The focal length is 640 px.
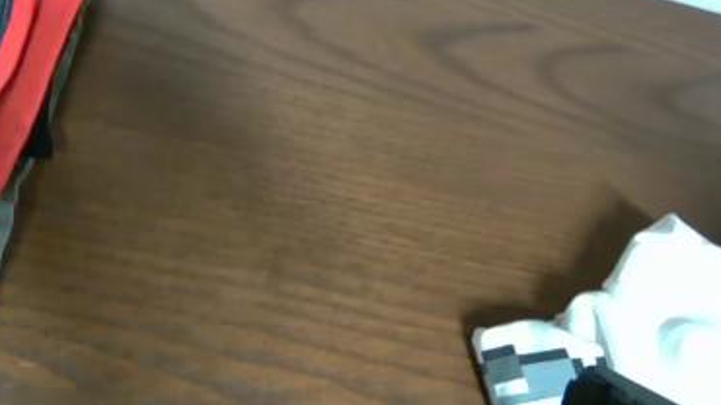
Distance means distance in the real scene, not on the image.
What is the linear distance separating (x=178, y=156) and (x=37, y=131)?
0.09 m

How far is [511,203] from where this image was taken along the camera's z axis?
437mm

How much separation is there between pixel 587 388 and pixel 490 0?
1.468 feet

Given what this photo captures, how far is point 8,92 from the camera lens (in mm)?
250

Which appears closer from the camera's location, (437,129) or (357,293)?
(357,293)

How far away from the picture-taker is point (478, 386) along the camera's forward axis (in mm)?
380

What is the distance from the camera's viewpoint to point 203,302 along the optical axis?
330 mm

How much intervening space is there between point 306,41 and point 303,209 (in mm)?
119

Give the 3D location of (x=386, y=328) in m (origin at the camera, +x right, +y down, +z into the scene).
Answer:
(0.013, 0.071, 0.369)

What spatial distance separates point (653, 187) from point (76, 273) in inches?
15.96

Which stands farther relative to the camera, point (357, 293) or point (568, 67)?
point (568, 67)

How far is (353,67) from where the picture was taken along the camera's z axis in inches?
16.76

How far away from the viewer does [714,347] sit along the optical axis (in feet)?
1.24

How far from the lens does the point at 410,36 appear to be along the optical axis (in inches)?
17.94

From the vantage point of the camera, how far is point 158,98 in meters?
0.36

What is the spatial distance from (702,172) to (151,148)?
0.42 meters

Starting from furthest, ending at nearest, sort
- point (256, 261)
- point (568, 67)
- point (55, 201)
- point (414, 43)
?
1. point (568, 67)
2. point (414, 43)
3. point (256, 261)
4. point (55, 201)

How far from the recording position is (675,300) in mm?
388

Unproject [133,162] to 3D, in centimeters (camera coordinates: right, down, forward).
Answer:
(-12.7, -2.2, 34.0)

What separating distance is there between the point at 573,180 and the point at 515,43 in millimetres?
112

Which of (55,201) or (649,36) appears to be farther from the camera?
(649,36)

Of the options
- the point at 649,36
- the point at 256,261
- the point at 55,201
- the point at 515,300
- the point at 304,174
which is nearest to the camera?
the point at 55,201

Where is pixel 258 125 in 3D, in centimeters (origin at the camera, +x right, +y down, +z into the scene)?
(-6.3, -4.7, 38.1)
